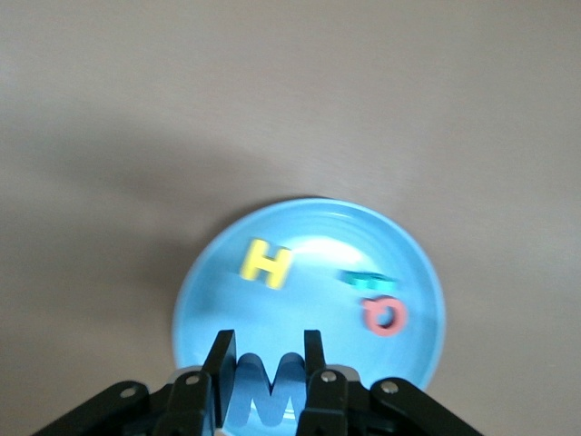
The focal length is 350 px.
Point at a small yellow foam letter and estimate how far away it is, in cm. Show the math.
Location: (257, 261)
Endpoints: (246, 256), (288, 271)
Size in the image = sqrt((288 - 246)^2 + (271 - 256)^2) = 45 px
Actual size: about 3.2 cm
Depth = focal length * actual size / size in the image = 350 * 3.2 / 45 = 24.9 cm
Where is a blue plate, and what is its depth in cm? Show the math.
Location: (305, 263)
Endpoints: (186, 281), (442, 300)
Size in the image = sqrt((442 - 186)^2 + (300 - 281)^2) = 257 px
Actual size: about 19.0 cm
Depth = focal length * actual size / size in the image = 350 * 19.0 / 257 = 25.9 cm
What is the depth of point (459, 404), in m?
0.31
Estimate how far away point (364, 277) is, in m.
0.27
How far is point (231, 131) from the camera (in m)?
0.25
